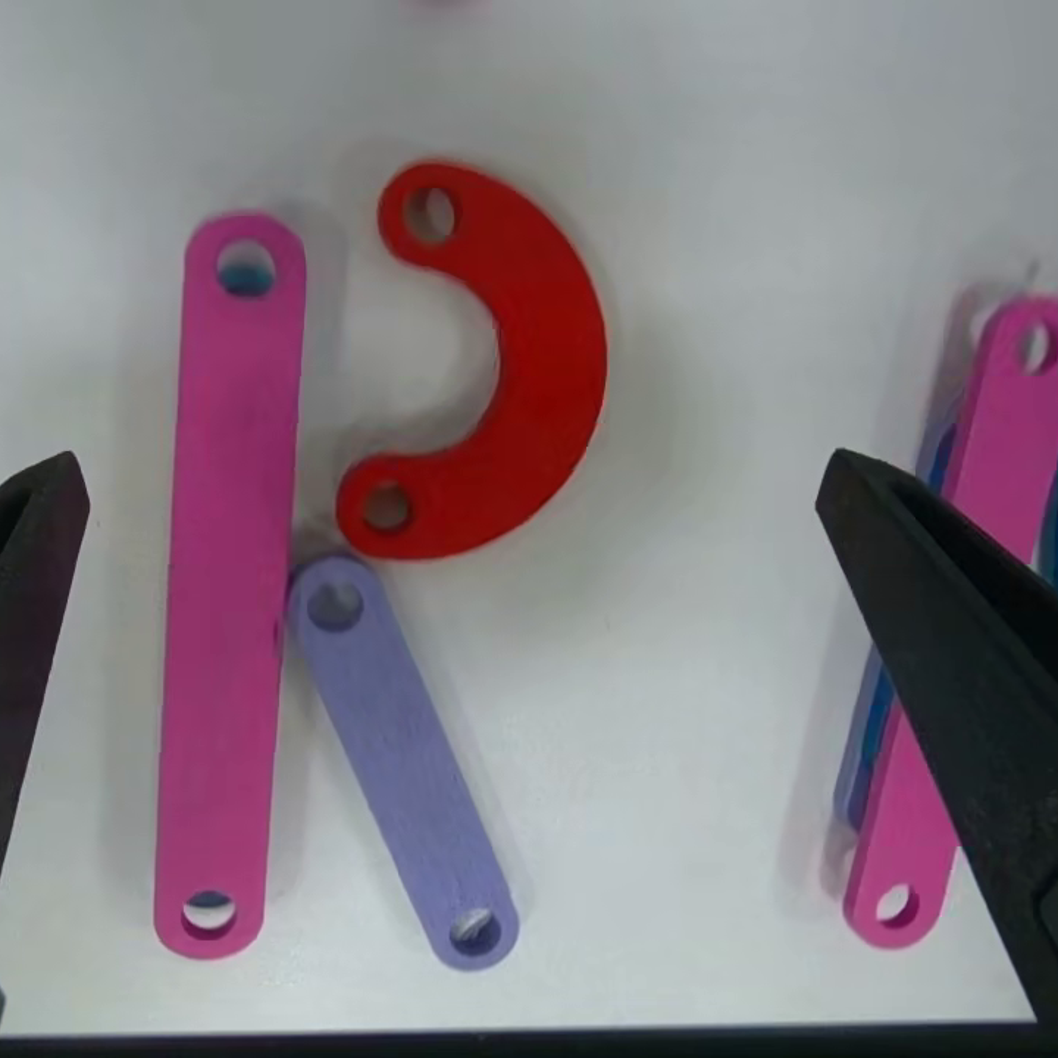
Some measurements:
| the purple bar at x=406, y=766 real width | 1.9 cm |
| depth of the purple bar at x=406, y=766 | 17.4 cm |
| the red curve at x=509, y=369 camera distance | 16.5 cm |
